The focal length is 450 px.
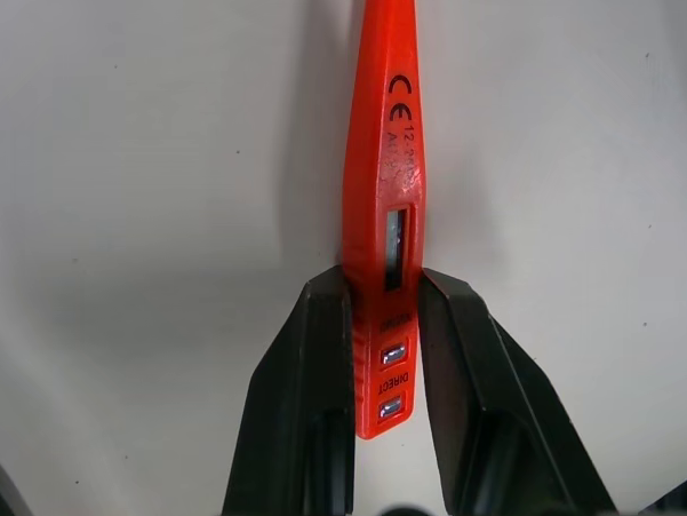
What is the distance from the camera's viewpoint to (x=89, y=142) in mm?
80

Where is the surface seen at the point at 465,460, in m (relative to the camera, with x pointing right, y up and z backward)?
(0.018, -0.030, -0.066)

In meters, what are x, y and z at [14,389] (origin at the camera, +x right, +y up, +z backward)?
(-0.069, -0.028, -0.093)

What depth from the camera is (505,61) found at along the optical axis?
0.310 feet

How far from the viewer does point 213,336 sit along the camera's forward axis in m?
0.099

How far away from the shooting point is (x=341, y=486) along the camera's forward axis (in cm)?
6.6

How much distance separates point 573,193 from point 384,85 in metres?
0.061

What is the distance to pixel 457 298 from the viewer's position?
0.082 metres

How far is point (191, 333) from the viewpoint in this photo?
9.7 centimetres

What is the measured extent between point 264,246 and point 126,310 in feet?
0.103

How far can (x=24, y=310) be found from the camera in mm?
87

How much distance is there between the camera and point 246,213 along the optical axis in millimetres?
91

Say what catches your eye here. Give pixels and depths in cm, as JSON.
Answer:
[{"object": "slim orange tester screwdriver", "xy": [383, 203], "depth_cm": 8.5}]

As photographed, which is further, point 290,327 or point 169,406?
point 169,406

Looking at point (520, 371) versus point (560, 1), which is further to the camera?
point (560, 1)

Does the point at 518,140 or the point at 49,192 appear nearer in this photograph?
the point at 49,192

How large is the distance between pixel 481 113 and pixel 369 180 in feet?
0.111

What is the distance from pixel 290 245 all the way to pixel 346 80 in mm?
35
